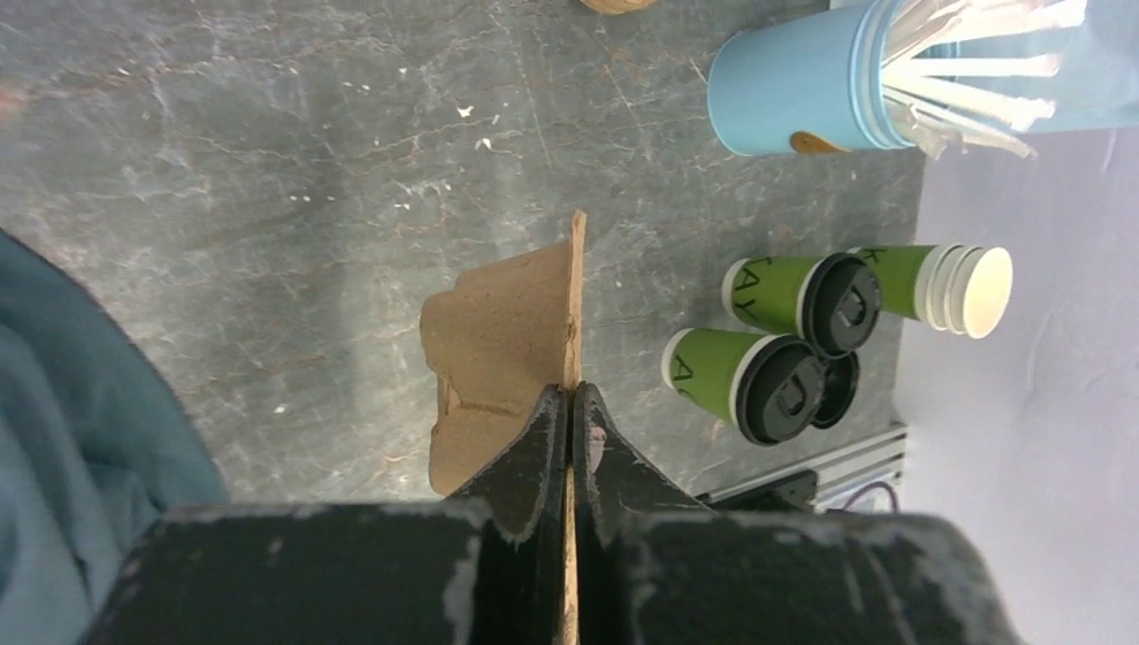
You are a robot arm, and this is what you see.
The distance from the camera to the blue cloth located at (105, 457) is 12 inches.
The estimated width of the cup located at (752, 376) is 3 inches.
